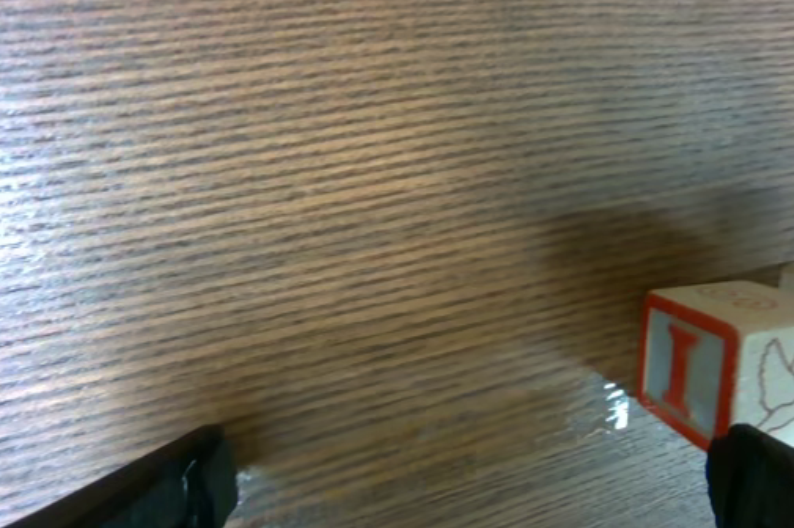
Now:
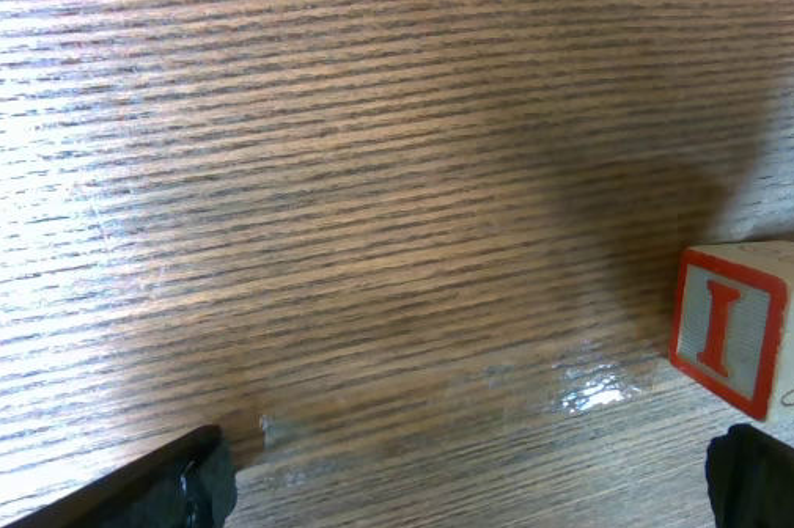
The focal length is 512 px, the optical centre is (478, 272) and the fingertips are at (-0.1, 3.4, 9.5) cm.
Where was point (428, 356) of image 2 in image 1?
[400, 405]
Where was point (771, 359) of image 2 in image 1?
[727, 401]
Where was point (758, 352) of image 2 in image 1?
[716, 394]
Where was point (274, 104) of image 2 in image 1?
[242, 172]
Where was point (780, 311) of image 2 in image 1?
[733, 357]
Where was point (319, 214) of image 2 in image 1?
[289, 274]
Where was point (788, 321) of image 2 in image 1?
[741, 365]
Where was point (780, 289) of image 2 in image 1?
[732, 336]
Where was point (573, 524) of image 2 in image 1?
out of view
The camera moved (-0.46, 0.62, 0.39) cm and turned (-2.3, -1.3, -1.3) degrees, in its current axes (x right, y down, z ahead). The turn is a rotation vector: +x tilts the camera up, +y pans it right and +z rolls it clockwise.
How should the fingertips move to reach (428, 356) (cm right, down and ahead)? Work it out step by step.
In image 1: (400, 405)
Lens distortion: small
Corrected for the turn = (400, 405) rotated by (2.3, 1.3, 1.3) degrees = (410, 381)
Parallax in y = 381 - 356 = 25 px
Pixels from centre = 381 - 272 = 109 px
Depth = (focal length × move down - pixels from centre × move ahead) / parallax = (512 × 0.62 - 109 × 0.39) / 25 = (317.44 - 42.51) / 25 = 274.93 / 25 = 11.0 cm
Right of the camera = (x - centre x) × depth / focal length = (428 - 478) × 11.0 / 512 = -1.1 cm
Down from the camera = (y - centre y) × depth / focal length = (356 - 272) × 11.0 / 512 = 1.8 cm
From the fingertips = (right, down, depth) - fingertips = (-1.1, 1.8, 11.0) - (-0.1, 3.4, 9.5) = (-1.0, -1.6, 1.5) cm
If I closed now, would that point be between the fingertips? no
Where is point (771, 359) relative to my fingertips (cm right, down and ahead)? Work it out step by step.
In image 1: (727, 401)
Lens distortion: small
Corrected for the turn = (727, 401) rotated by (2.3, 1.3, 1.3) degrees = (736, 386)
Parallax in x = 736 - 771 = -35 px
Pixels from centre = 736 - 478 = 258 px
Depth = (focal length × move right - pixels from centre × move ahead) / parallax = (512 × (-0.46) - 258 × 0.39) / (-35) = (-235.52 - 100.62) / (-35) = -336.14 / (-35) = 9.6 cm
Right of the camera = (x - centre x) × depth / focal length = (771 - 478) × 9.6 / 512 = 5.5 cm
Down from the camera = (y - centre y) × depth / focal length = (359 - 272) × 9.6 / 512 = 1.6 cm
From the fingertips = (right, down, depth) - fingertips = (5.5, 1.6, 9.6) - (-0.1, 3.4, 9.5) = (5.6, -1.8, 0.1) cm
If I closed now, would that point be between the fingertips? no
